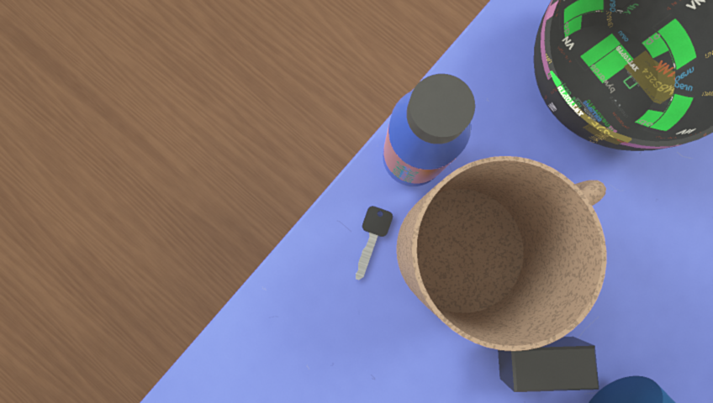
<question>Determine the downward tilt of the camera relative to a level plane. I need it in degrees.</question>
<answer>84</answer>
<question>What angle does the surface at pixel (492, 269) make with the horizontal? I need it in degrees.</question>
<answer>0</answer>
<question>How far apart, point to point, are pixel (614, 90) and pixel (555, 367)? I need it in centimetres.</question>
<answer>19.5</answer>
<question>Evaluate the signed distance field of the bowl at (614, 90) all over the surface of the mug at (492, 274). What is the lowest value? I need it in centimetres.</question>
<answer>3.2</answer>
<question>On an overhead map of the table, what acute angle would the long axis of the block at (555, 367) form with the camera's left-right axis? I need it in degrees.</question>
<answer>2</answer>
